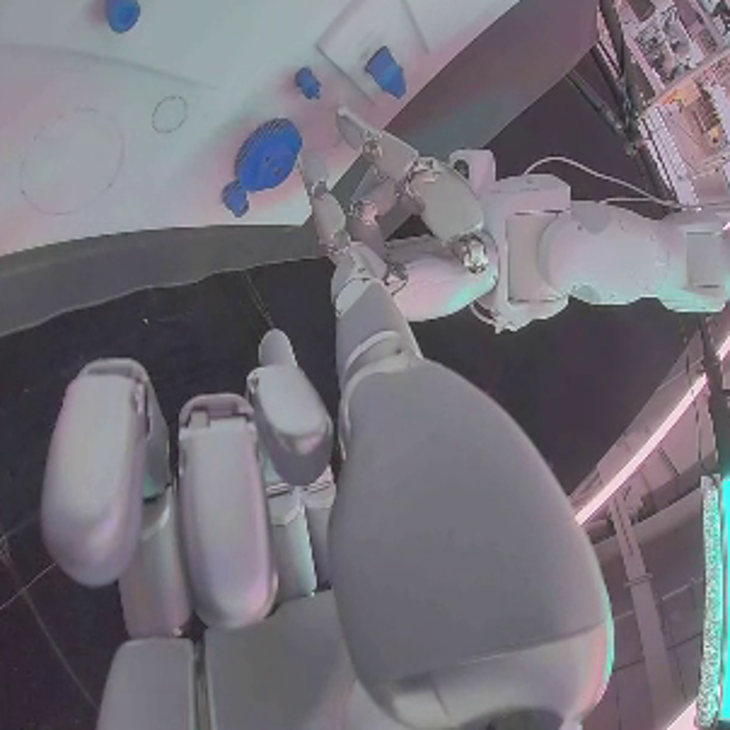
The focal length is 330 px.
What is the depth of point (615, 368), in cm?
110.4
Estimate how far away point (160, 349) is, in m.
0.676
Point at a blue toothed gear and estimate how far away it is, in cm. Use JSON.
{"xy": [269, 153], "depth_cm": 22.6}
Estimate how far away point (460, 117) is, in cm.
42.9
